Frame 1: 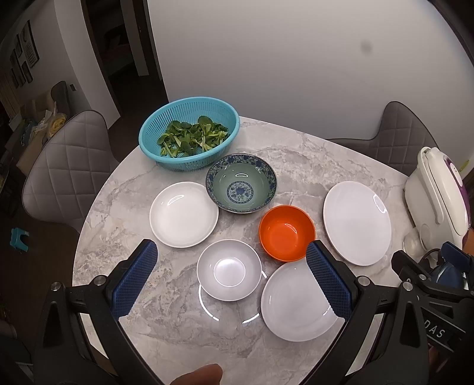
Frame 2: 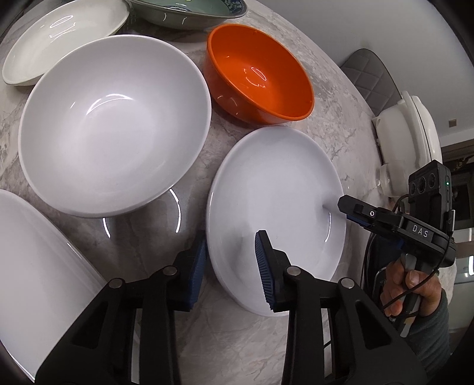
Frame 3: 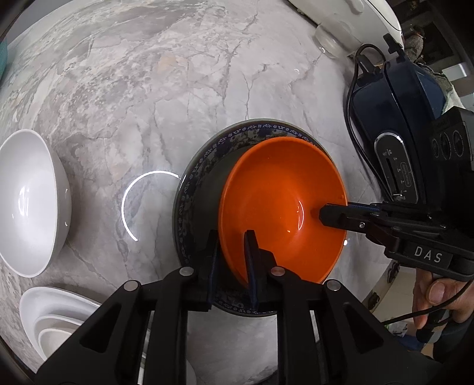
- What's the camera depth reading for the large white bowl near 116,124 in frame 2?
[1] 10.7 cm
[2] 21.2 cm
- [1]
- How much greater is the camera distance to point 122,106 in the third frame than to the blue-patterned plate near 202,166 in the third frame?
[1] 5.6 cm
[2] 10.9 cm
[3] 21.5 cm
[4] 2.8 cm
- [4]
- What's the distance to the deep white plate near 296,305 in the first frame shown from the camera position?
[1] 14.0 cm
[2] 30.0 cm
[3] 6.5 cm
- [2]
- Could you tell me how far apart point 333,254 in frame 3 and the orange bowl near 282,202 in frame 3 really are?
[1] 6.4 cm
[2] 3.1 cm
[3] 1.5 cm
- [1]
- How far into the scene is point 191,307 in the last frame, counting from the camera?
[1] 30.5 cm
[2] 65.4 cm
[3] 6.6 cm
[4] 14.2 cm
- [3]
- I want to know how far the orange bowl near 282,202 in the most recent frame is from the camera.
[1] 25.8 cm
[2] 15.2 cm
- [2]
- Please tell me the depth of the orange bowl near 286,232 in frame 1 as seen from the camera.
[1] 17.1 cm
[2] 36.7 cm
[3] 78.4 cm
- [2]
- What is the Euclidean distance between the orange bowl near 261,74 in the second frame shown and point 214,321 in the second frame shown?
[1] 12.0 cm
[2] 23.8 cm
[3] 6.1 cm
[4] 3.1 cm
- [2]
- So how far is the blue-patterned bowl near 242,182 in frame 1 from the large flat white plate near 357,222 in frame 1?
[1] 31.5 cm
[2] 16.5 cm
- [1]
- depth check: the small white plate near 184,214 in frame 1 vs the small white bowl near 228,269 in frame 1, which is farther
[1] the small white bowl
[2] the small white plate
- [2]
